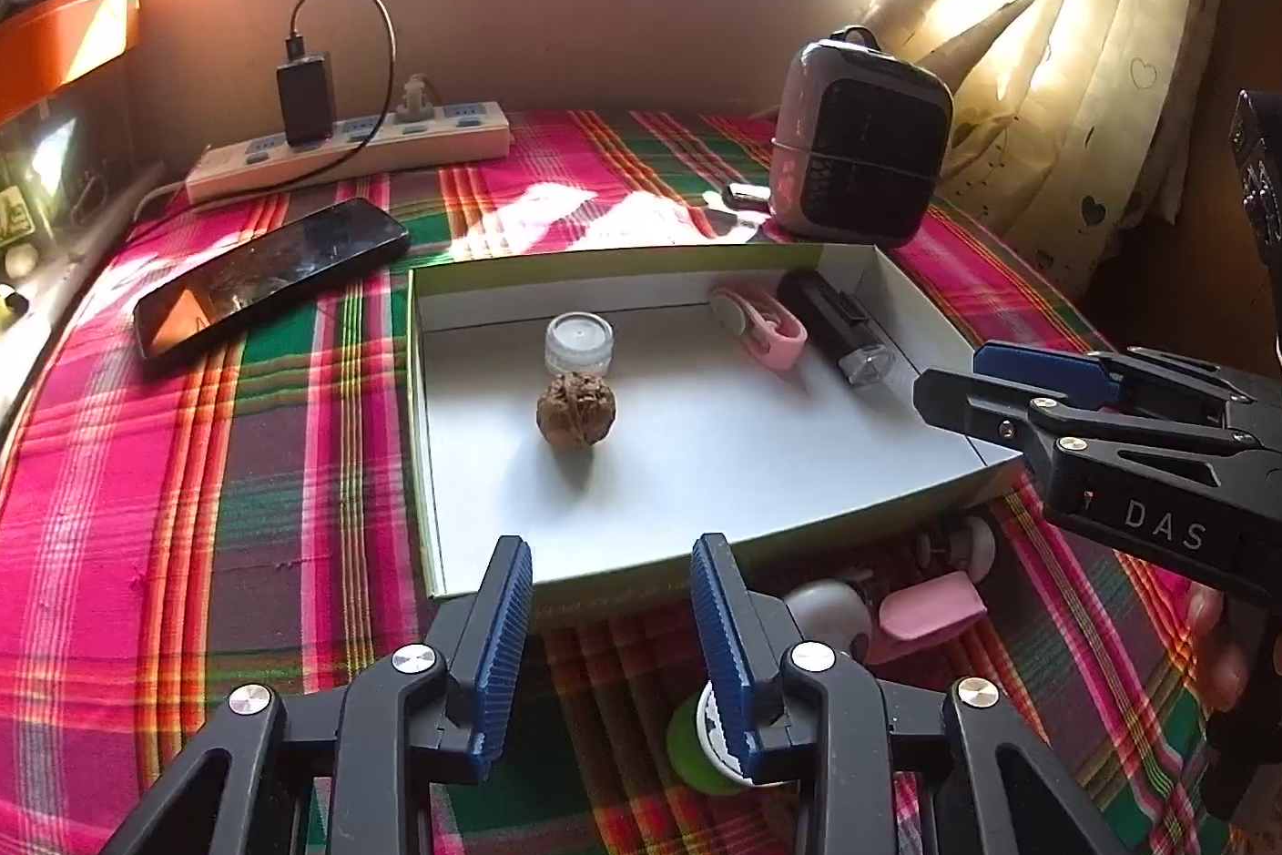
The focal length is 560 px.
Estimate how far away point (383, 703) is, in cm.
6.7
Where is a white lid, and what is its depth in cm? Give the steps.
Pixel: (581, 341)
Opposite edges: (545, 340), (612, 344)
Apparent span = sqrt((612 - 545)^2 + (344 - 340)^2) = 67 px
Actual span: about 2.6 cm
Depth = focal length * actual span / apparent span = 560 * 2.6 / 67 = 21.7 cm
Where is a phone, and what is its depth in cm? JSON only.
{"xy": [272, 271], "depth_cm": 25.0}
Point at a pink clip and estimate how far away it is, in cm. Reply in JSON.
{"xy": [747, 312], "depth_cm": 24.8}
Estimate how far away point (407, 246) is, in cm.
28.4
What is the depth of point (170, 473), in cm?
17.6
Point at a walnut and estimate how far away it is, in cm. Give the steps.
Pixel: (575, 407)
Opposite edges: (538, 412), (616, 406)
Apparent span = sqrt((616 - 538)^2 + (412 - 406)^2) = 78 px
Actual span: about 2.7 cm
Depth = focal length * actual span / apparent span = 560 * 2.7 / 78 = 19.4 cm
